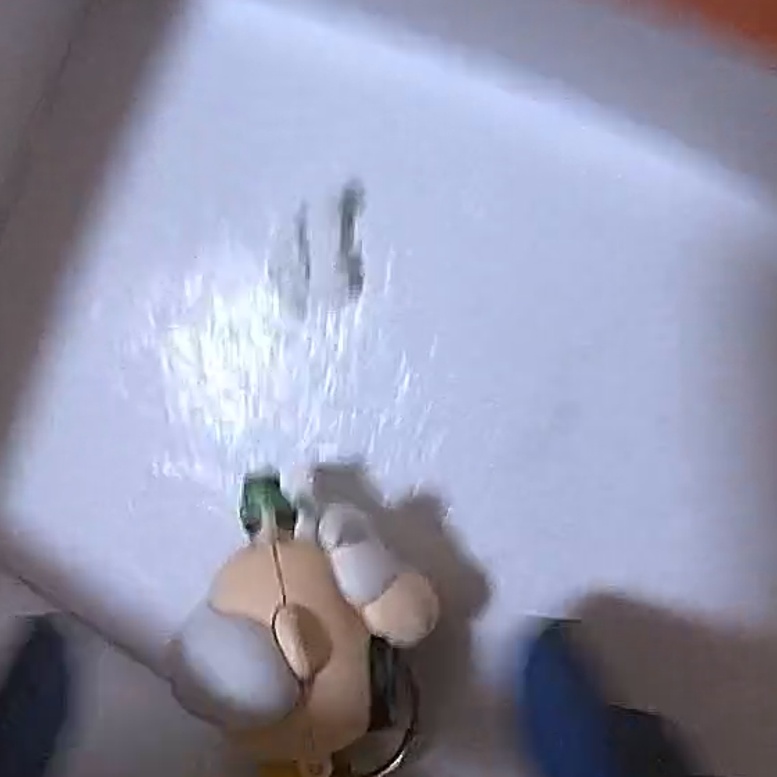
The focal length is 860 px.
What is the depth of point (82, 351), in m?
0.154
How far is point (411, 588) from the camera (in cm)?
12.2
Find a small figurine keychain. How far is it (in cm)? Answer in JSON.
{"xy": [289, 659], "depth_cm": 11.6}
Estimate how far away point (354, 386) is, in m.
0.139
